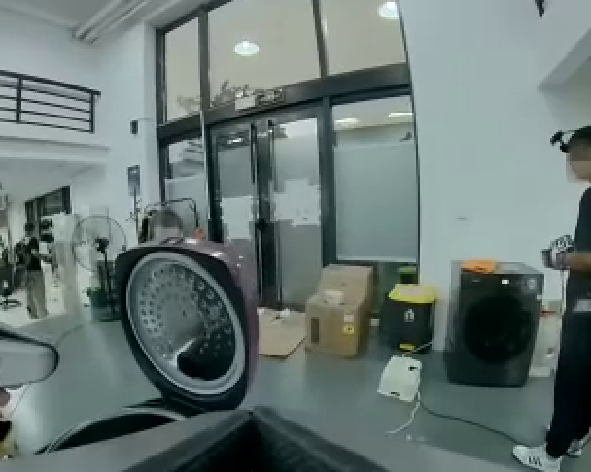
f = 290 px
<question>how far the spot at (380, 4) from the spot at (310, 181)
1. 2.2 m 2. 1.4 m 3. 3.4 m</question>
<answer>1. 2.2 m</answer>
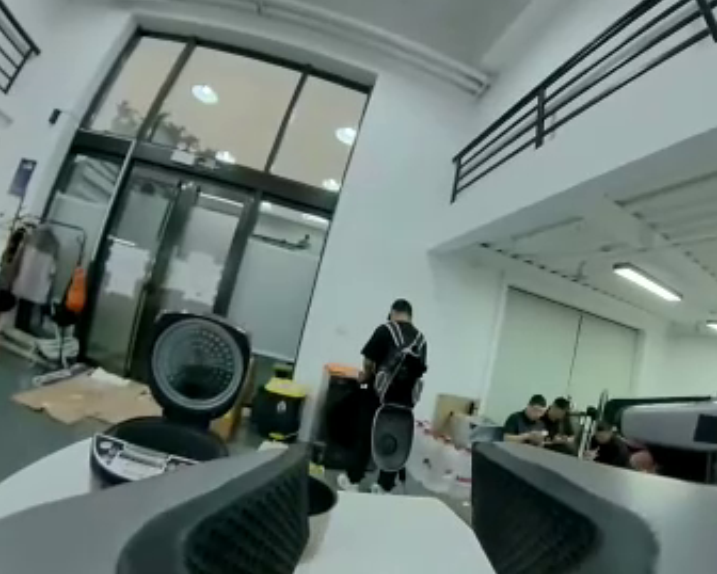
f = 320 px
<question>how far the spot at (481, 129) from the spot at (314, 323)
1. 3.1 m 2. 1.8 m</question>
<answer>1. 3.1 m</answer>
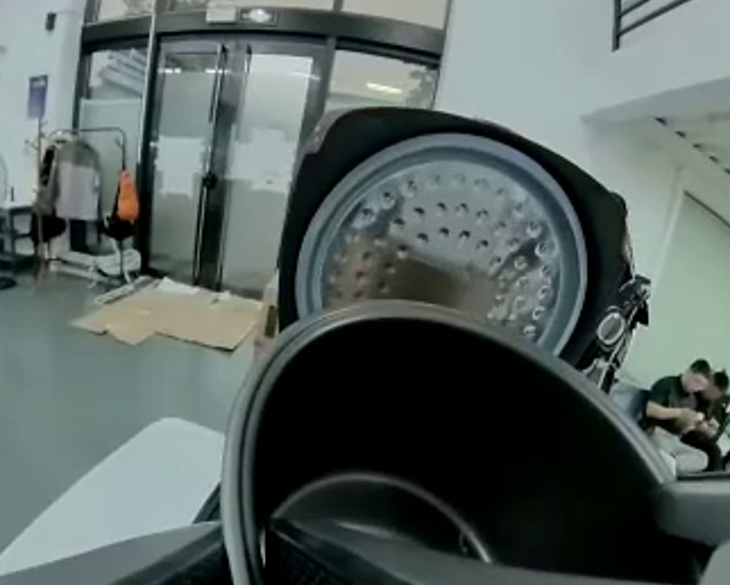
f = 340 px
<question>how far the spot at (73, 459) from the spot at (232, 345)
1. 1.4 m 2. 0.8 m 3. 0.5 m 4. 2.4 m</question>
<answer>1. 1.4 m</answer>
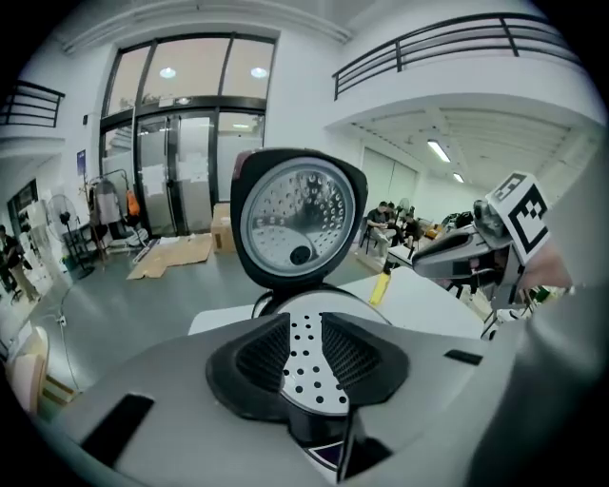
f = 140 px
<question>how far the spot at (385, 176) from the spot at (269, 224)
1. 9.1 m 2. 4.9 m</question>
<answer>2. 4.9 m</answer>
